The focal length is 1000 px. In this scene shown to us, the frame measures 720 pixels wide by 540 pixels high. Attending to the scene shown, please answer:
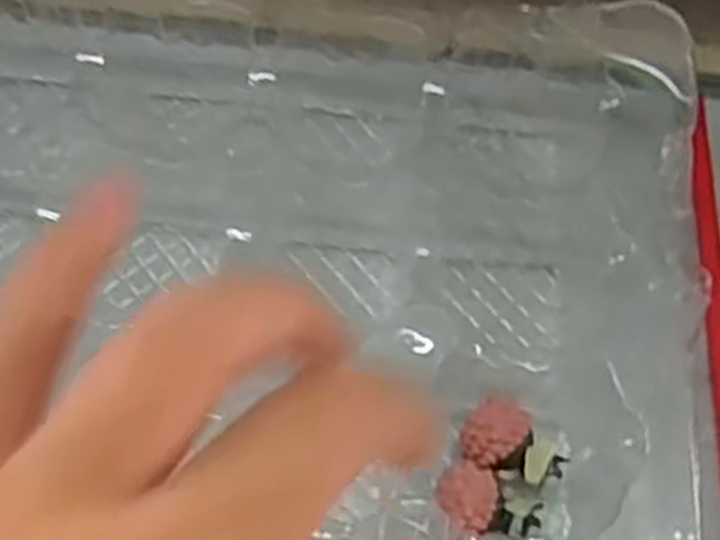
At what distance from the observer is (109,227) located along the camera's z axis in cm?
15.0

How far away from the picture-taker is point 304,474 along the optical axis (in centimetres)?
13.2

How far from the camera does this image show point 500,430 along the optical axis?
0.838 ft

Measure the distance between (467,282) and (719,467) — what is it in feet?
0.283

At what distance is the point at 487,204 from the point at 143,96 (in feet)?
0.370

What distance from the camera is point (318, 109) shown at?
1.049ft

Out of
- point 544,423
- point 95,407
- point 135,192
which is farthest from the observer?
point 544,423

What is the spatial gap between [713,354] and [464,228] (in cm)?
8.1

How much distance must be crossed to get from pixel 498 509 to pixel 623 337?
6.9cm

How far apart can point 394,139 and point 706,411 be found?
124 mm

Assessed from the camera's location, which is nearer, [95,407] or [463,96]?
[95,407]

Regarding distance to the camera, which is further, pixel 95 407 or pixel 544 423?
pixel 544 423

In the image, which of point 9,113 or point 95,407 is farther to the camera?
point 9,113

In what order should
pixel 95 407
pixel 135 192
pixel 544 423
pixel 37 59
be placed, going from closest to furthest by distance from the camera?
pixel 95 407 < pixel 135 192 < pixel 544 423 < pixel 37 59

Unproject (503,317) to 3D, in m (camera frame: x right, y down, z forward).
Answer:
(0.042, 0.014, 0.292)

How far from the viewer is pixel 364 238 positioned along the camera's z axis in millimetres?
301

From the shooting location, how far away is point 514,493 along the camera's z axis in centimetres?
25.3

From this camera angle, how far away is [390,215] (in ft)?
1.002

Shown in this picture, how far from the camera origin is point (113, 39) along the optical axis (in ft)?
1.010

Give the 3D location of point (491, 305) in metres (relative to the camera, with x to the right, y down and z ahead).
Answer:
(0.039, 0.011, 0.294)

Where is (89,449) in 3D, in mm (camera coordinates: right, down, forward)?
(-34, 23, 125)

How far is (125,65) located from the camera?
31.0cm

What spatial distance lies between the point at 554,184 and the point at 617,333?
5.4cm
